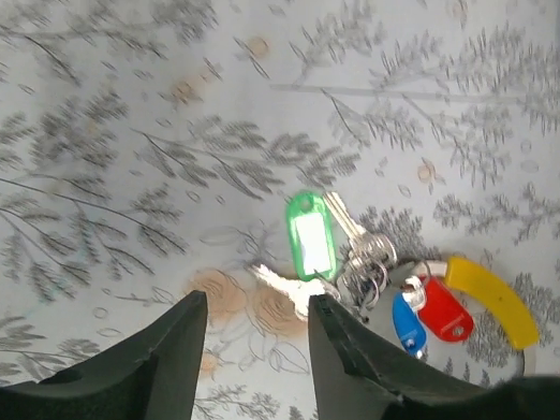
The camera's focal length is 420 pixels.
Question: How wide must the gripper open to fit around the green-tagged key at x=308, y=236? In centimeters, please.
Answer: 2.3 centimeters

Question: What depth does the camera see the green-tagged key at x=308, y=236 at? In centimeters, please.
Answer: 21.7 centimeters

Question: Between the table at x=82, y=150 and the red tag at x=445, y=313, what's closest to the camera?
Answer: the table

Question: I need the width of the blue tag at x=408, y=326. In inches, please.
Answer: 0.6 inches

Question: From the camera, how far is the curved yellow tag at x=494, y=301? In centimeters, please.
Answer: 23.5 centimeters

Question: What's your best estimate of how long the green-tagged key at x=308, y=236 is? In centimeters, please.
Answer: 4.5 centimeters

